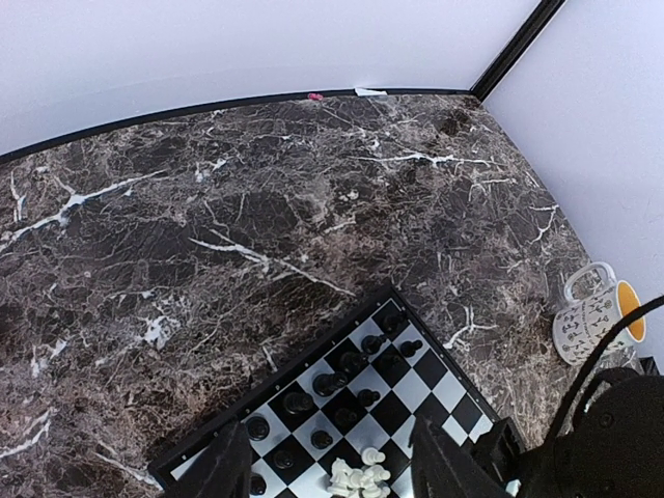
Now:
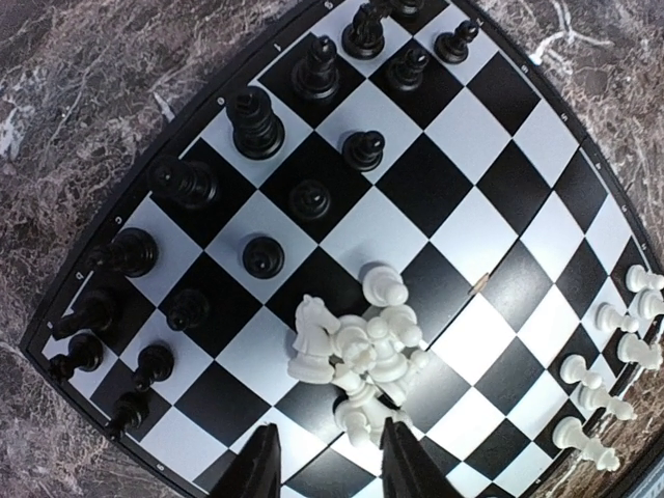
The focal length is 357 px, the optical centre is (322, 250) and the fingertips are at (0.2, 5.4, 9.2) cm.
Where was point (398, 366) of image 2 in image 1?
[377, 491]
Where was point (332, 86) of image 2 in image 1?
[358, 368]
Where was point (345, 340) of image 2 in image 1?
[355, 478]
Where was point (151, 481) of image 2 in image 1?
out of view
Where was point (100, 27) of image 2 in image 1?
[230, 291]
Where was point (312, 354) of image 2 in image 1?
[341, 482]
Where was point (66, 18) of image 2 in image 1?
[206, 272]
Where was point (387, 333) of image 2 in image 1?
[373, 475]
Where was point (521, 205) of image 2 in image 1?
[434, 422]
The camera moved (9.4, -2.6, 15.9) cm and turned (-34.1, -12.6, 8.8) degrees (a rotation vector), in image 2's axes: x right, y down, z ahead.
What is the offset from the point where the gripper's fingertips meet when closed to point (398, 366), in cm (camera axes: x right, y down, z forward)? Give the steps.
Match in image 1: (377, 491)
Lens distortion: too large to triangulate
Depth: about 12.9 cm
Right of the camera: about 2.9 cm
Down from the camera: about 4.4 cm
From the fingertips = (right, down, depth) - fingertips = (2.9, 4.4, 12.9) - (0.2, 5.4, 9.2) = (2.7, -1.0, 3.7) cm
If I closed now, would that point be between the fingertips? no
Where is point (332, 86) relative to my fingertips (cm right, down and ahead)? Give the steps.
Match in image 1: (358, 368)
Lens distortion: small
Corrected for the turn = (358, 368) rotated by (34.1, 12.6, -8.8) degrees = (443, 135)
Shift in x = 443 - 332 = 111 px
Pixels from centre = 443 - 322 = 121 px
Depth = (focal length * move right - pixels from centre * move ahead) / shift = (357 * 9.4 - 121 * 15.9) / 111 = (3355.8 - 1923.9) / 111 = 1431.9 / 111 = 12.9 cm
Right of the camera: about 0.4 cm
Down from the camera: about -6.4 cm
From the fingertips = (right, down, depth) - fingertips = (0.4, -6.4, 12.9) - (0.2, 5.4, 9.2) = (0.2, -11.8, 3.7) cm
If I closed now, would that point be between the fingertips? no
